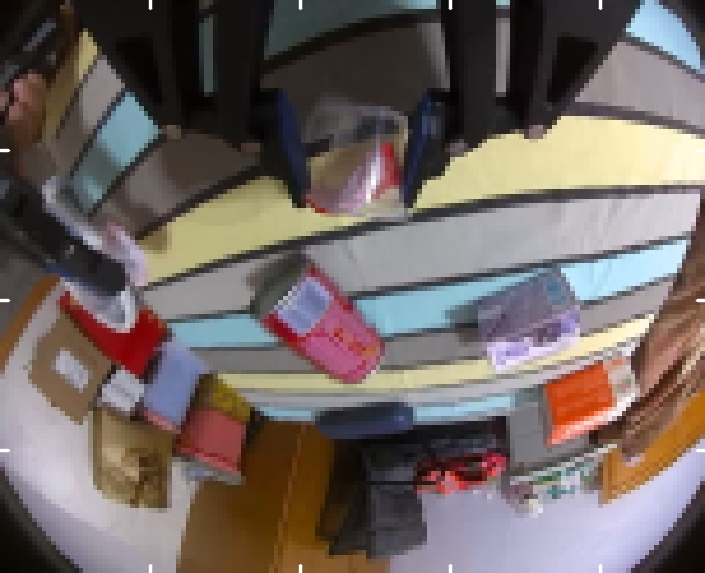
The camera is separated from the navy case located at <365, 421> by 29.7 cm.
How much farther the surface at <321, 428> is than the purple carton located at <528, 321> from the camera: 19.7 cm.
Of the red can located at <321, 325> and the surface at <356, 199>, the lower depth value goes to the surface at <356, 199>.
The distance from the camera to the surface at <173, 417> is 65.2 cm.
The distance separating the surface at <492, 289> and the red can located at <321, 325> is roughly 11.5 cm.
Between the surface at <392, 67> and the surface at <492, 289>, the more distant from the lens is the surface at <492, 289>.
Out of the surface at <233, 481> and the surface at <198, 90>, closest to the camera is the surface at <198, 90>.
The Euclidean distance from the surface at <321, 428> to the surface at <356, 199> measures 35.1 cm.
